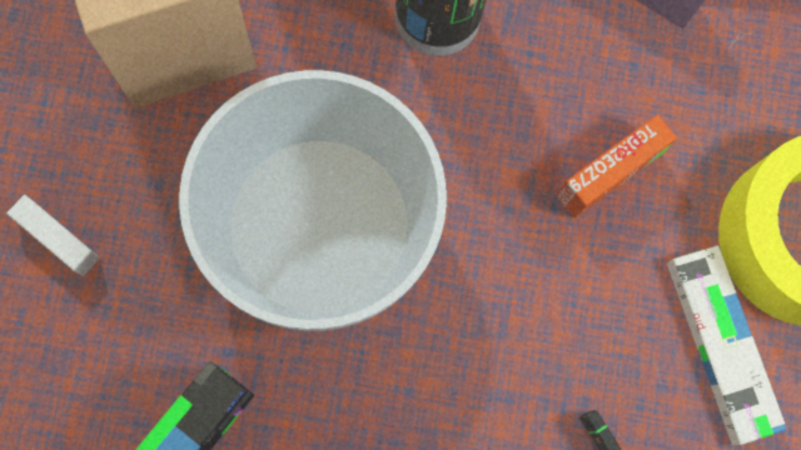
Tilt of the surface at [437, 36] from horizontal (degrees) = 90
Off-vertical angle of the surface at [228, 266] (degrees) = 15
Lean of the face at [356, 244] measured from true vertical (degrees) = 90
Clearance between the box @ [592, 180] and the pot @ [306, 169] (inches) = 3.2
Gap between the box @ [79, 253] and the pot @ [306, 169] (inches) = 2.7
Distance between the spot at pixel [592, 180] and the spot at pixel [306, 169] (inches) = 7.1
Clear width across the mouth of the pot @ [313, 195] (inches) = 5.5
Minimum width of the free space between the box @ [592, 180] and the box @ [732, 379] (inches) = 2.3
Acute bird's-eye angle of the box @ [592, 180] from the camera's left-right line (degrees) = 37
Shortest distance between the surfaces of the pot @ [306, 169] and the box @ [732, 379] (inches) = 6.0
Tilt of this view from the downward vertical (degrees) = 13
